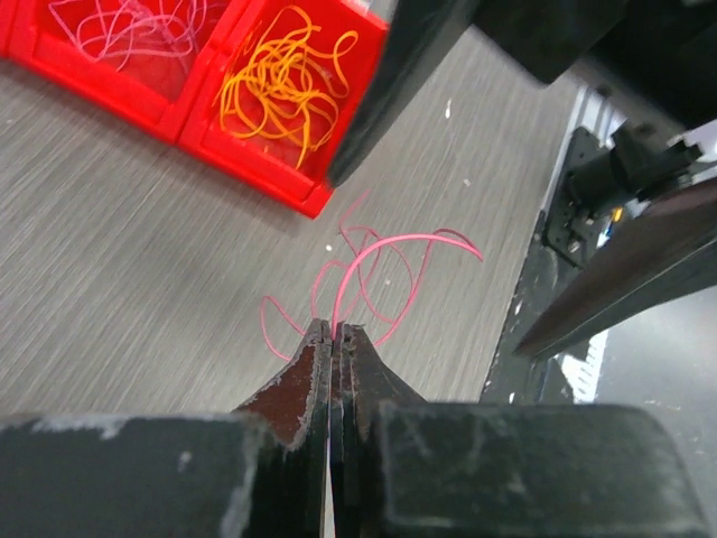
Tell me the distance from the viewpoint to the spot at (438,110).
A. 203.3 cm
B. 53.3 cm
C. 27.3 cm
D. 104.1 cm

B

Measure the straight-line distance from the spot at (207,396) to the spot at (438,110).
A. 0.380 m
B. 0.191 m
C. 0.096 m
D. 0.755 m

A

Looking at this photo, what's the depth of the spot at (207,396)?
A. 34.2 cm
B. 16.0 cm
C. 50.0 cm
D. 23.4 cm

A

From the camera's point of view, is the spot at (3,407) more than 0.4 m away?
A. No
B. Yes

A

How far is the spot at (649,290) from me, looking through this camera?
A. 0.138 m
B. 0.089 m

A

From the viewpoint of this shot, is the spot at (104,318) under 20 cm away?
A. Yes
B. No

B

